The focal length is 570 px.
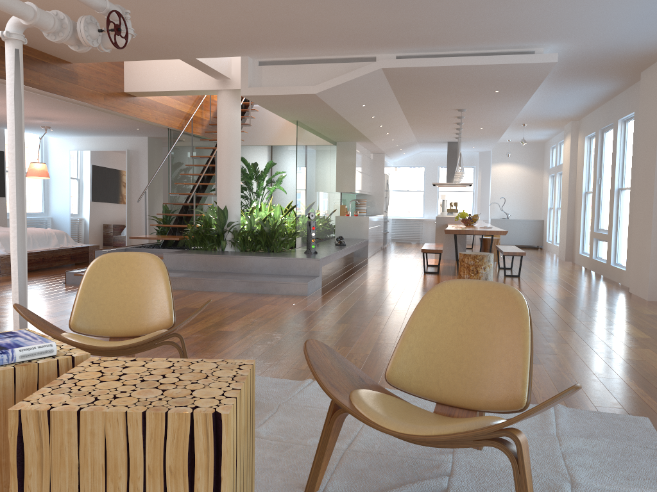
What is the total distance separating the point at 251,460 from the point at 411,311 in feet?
12.8

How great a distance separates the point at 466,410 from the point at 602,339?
2.89 m

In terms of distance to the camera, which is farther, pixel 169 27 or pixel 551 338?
pixel 169 27

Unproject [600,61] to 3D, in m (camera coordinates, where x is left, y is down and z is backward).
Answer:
(-3.09, -2.10, -6.47)

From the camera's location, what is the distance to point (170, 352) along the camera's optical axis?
3923 mm

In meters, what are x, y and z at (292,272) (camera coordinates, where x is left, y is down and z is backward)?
(0.45, 0.33, -7.06)

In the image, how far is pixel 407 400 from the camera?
3032 millimetres

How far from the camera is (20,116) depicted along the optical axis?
13.0 feet

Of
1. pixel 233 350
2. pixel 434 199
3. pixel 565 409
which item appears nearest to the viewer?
pixel 565 409

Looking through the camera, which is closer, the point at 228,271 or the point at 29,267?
the point at 228,271

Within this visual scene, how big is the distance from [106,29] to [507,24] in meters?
3.45

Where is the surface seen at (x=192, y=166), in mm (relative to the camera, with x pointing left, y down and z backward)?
(2352, -1385, -9863)

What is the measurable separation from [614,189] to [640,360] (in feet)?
17.0

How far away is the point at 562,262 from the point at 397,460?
31.1 feet

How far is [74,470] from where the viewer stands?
4.65ft

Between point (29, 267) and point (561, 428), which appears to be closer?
point (561, 428)

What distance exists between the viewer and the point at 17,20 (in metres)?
3.80

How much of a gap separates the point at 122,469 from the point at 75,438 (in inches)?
5.5

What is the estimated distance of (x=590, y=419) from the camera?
2797 millimetres

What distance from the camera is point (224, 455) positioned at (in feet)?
4.63

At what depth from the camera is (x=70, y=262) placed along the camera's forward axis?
9003 mm

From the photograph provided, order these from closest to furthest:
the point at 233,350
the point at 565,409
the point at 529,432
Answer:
the point at 529,432 → the point at 565,409 → the point at 233,350

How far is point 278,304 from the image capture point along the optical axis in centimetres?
585
